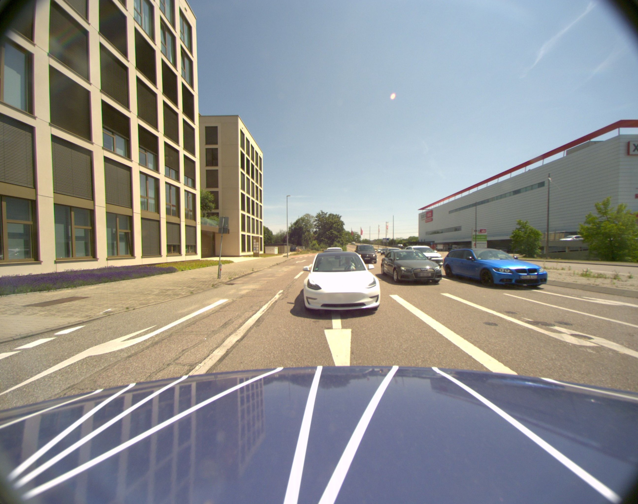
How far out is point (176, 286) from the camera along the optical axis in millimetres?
10867

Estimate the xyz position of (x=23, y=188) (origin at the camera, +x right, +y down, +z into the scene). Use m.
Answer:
(-13.95, -3.09, 10.54)

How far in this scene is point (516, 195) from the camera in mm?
79830

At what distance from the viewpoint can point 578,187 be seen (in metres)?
59.5

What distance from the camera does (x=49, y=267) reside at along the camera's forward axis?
11.3 metres

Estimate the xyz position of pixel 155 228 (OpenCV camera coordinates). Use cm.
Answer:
(-1369, -215, 1859)

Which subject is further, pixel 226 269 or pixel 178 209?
pixel 178 209

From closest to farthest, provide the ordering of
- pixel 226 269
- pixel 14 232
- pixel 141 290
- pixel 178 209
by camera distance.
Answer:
1. pixel 141 290
2. pixel 14 232
3. pixel 226 269
4. pixel 178 209

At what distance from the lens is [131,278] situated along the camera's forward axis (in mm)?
11285

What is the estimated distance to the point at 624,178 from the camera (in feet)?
168

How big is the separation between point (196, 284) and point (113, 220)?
974cm

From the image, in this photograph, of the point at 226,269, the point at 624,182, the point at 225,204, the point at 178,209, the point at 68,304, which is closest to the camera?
the point at 68,304

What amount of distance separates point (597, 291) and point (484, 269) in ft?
9.63

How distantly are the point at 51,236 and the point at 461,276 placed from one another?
789 inches

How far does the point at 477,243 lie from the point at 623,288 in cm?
4649

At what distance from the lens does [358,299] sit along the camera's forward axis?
16.0ft

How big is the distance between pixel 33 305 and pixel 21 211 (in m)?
7.74

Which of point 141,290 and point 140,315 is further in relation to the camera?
point 141,290

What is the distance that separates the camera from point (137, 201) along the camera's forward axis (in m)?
16.7

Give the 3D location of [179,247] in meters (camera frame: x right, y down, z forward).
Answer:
(-13.68, -0.69, 21.76)

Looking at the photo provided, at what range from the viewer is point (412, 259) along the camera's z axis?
11.0 meters

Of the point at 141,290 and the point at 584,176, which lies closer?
the point at 141,290

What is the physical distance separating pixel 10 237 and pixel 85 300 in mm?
7289
